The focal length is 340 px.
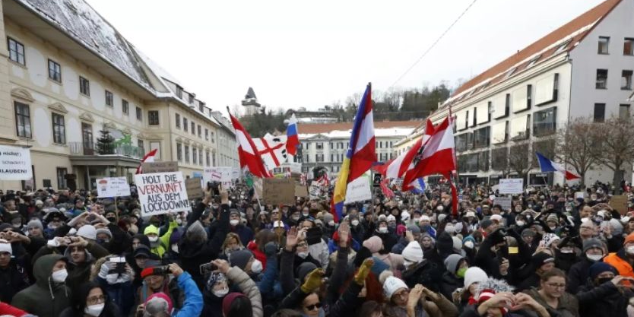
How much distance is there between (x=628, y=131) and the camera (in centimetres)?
1850

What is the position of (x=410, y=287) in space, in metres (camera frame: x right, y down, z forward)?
(1.02, 1.42, 3.74)

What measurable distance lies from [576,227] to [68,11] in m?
27.9

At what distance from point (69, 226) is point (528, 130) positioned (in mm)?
34764

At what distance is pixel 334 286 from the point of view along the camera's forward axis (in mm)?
3054

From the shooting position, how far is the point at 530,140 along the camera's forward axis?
28.8 meters

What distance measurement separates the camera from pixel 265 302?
326 cm

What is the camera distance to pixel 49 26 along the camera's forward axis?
53.8ft

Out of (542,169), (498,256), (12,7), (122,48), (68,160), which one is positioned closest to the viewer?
(498,256)

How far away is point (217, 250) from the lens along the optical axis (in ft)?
12.8

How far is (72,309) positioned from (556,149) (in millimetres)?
26458

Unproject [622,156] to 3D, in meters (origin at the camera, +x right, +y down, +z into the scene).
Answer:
(16.68, -0.12, 18.61)

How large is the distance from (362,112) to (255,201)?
7187 millimetres

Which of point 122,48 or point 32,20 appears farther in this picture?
point 122,48

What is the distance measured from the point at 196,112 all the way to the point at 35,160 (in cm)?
2290

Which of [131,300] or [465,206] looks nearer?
[131,300]

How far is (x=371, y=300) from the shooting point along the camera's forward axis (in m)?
2.64

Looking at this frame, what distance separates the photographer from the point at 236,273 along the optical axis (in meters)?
2.81

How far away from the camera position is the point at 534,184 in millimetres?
28552

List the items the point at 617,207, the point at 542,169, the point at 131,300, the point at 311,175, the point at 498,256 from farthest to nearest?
the point at 311,175 → the point at 542,169 → the point at 617,207 → the point at 498,256 → the point at 131,300

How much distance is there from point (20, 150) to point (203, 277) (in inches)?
235

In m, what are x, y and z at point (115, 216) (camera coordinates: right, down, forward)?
(-4.12, 1.18, 6.98)

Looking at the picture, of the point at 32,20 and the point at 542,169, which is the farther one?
the point at 32,20
